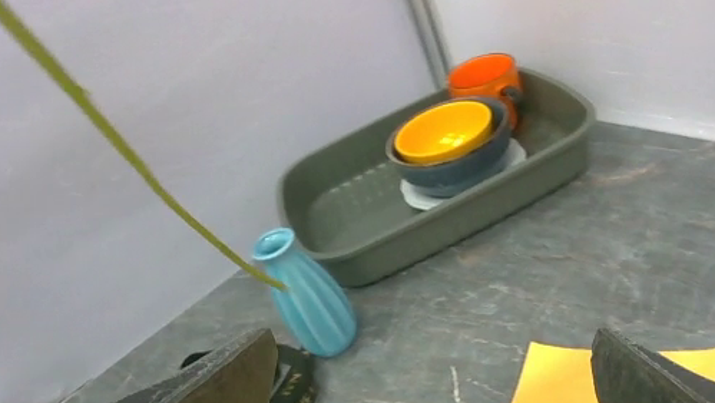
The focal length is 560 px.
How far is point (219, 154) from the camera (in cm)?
70.3
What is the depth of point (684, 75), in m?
0.59
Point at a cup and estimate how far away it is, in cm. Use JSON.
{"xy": [492, 73], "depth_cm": 68.5}
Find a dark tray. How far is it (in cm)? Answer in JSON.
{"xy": [348, 214], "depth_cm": 70.5}
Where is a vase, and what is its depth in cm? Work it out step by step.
Location: (314, 306)
Edges: (260, 236), (345, 348)
Size in pixels = sqrt((345 - 260)^2 + (348 - 236)^2) = 141 px
Actual size: about 12.5 cm
Depth = focal length * actual size / size in pixels = 560 * 12.5 / 141 = 49.6 cm
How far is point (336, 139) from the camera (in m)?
0.73
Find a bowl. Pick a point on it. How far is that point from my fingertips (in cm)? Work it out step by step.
Where the fingertips would meet: pixel (432, 343), depth: about 14.9 cm
Bowl: pixel (450, 128), depth: about 63.2 cm
Ahead = object depth - fingertip depth = 63.2 - 14.9 = 48.3 cm
Right of the fingertips: about 1.4 cm
Down from the fingertips: about -17.5 cm
Total distance = sqrt(ahead^2 + right^2 + down^2) = sqrt(48.3^2 + 1.4^2 + (-17.5)^2) = 51.4 cm
